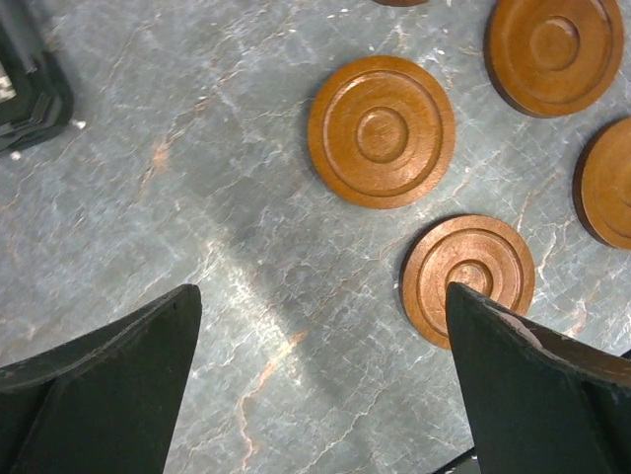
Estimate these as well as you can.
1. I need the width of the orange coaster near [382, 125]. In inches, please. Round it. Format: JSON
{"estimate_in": 4}
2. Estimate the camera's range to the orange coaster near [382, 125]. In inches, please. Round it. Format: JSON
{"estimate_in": 12}
